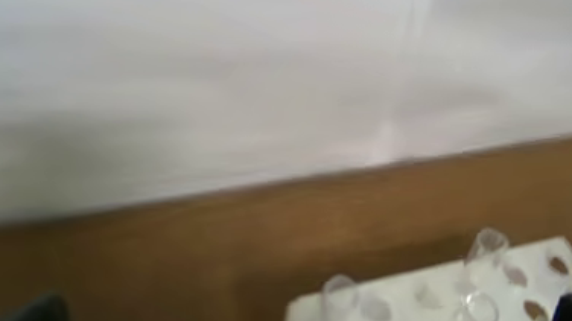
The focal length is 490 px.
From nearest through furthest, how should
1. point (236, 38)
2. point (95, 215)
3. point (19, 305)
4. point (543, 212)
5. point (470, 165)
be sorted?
point (236, 38)
point (19, 305)
point (95, 215)
point (543, 212)
point (470, 165)

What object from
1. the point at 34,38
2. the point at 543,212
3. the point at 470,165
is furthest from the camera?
the point at 470,165

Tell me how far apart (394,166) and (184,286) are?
208 mm

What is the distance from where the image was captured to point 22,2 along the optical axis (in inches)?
9.87

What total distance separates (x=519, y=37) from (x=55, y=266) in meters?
0.378

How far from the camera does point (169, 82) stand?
314mm

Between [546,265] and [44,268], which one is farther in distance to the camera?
[44,268]

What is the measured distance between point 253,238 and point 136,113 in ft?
0.429

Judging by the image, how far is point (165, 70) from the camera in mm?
305

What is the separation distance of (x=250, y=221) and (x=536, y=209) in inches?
9.78

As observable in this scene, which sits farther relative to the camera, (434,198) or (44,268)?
(434,198)

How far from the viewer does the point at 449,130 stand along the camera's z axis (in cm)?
42.5

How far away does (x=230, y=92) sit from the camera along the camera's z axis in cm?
33.1

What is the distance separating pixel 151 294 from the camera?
0.352 metres

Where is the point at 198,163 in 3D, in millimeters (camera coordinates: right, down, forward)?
(-66, 2, 381)

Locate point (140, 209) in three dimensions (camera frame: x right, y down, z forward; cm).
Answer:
(-11.4, 3.8, 39.5)

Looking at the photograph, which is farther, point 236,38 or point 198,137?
point 198,137

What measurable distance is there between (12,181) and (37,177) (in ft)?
0.052

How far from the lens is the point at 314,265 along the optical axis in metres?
0.374

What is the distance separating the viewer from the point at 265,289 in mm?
360

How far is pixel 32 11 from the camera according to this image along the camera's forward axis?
10.06 inches

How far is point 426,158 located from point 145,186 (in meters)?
0.248

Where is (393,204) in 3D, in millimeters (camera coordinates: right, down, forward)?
(91, 37, 415)
